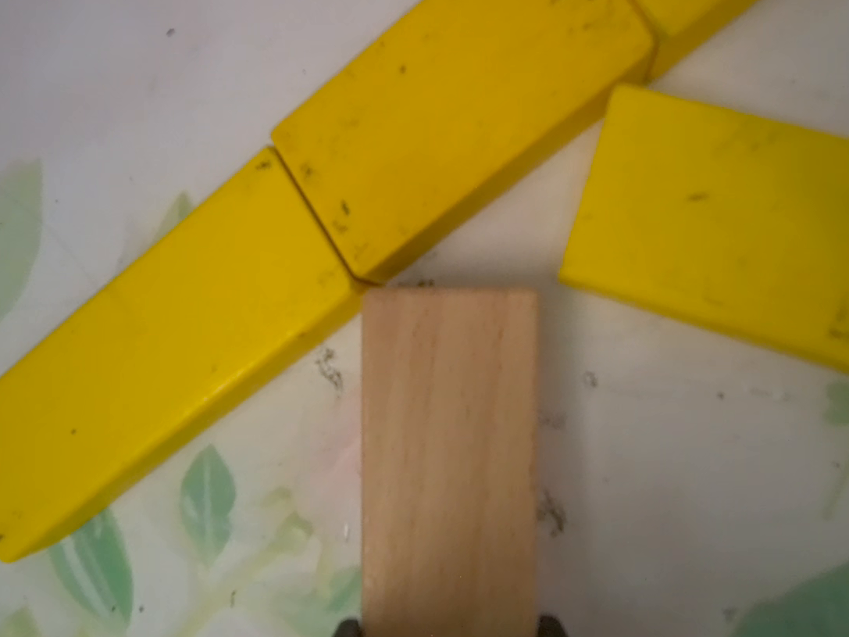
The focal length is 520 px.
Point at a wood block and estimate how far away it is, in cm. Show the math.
Location: (447, 344)
Opposite edges: (363, 537), (534, 537)
Span in the image = 534 - 363 = 171 px
Actual span ≈ 2.7 cm
Distance from the camera = focal length × actual span / span in the image = 520 × 2.7 / 171 = 8.2 cm
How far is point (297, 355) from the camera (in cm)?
10.4
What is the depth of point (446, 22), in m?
0.09
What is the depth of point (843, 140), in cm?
8.1
